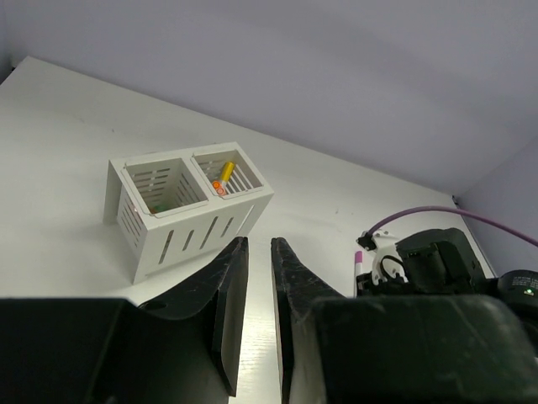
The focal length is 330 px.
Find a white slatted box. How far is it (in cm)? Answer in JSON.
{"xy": [200, 220], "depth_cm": 40.4}
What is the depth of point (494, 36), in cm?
66.2
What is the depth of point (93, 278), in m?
0.41
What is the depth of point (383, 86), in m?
0.73
